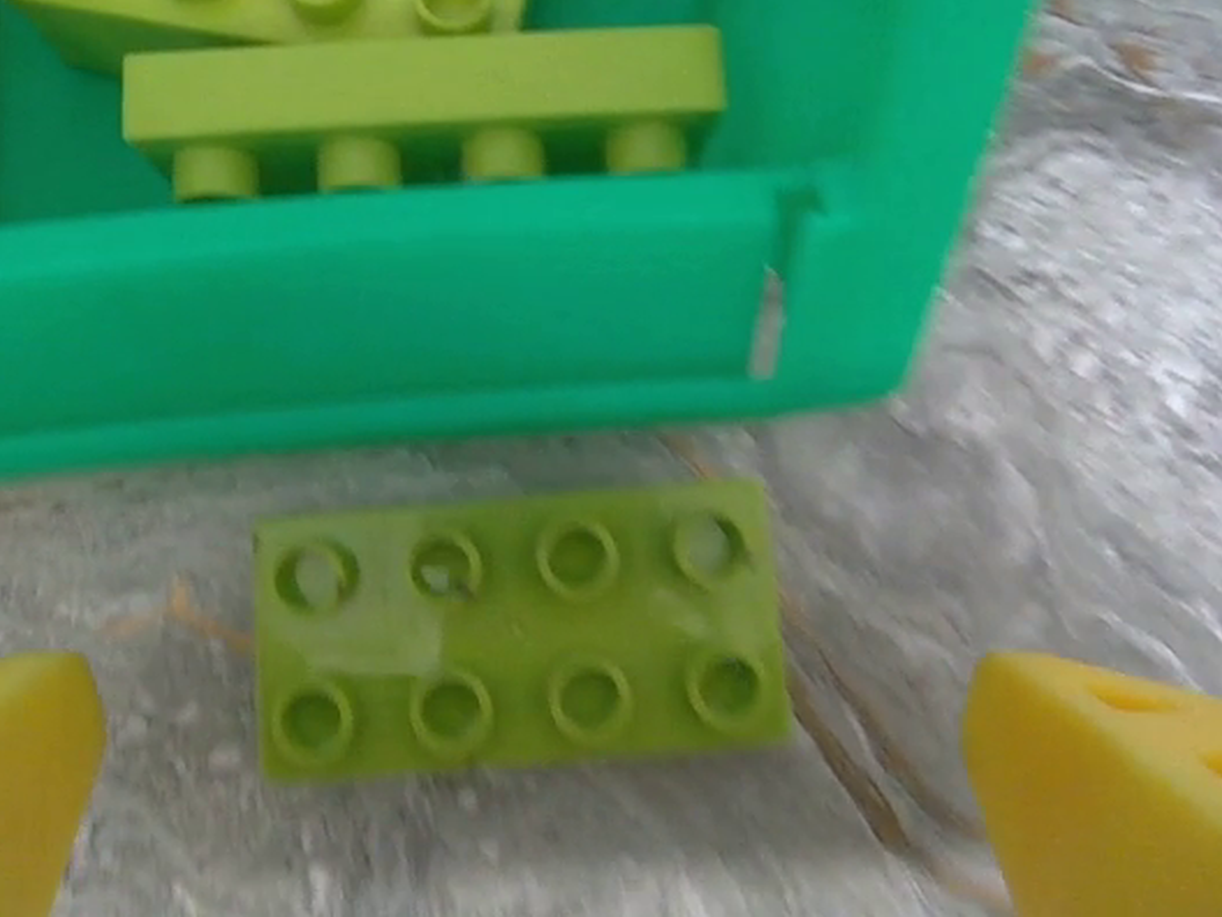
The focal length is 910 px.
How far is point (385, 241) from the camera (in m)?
0.079
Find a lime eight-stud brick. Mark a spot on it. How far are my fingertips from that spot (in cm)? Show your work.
Where the fingertips would meet: at (528, 704), depth ≈ 9.3 cm
Lime eight-stud brick: at (593, 626), depth ≈ 10.9 cm
Ahead = object depth - fingertip depth = 10.9 - 9.3 = 1.6 cm
Right of the fingertips ≈ 0.8 cm
Down from the fingertips ≈ -0.3 cm
Total distance = √(ahead² + right² + down²) = √(1.6² + 0.8² + (-0.3)²) = 1.8 cm
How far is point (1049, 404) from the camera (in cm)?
12.2
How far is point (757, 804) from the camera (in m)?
0.115
